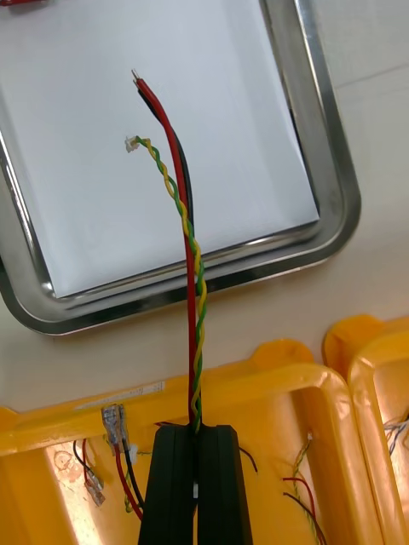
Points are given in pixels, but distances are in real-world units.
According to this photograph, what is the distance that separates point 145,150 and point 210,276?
0.105 meters

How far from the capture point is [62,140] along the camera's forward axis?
25.1 centimetres

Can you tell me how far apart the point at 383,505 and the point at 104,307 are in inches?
8.70

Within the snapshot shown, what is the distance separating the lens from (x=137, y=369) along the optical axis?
276 millimetres

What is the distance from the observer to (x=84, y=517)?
0.959 ft

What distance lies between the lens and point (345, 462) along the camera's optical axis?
0.672 ft

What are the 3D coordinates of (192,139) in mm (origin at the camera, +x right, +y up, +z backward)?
(-4, 97, -245)

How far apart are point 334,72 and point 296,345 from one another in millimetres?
200

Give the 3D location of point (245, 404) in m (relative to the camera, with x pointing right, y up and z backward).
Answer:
(0.039, -0.107, -0.270)

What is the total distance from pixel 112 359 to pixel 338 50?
0.943 feet

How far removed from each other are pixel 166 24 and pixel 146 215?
0.444 ft

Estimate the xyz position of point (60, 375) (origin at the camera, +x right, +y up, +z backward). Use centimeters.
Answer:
(-11.5, -8.7, -28.0)

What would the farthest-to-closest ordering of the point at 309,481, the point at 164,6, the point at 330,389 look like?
the point at 309,481, the point at 164,6, the point at 330,389

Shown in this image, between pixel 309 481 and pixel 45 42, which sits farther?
pixel 309 481

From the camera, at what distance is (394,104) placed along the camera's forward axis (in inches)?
9.34

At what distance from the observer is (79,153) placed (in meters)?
0.251

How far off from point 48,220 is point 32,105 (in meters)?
0.086

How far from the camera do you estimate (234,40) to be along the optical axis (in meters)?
0.235

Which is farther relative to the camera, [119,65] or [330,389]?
[119,65]

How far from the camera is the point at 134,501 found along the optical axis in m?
0.272

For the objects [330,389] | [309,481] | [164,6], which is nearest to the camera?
[330,389]

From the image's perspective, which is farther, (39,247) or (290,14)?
(39,247)

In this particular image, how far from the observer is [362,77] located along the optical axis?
0.774ft
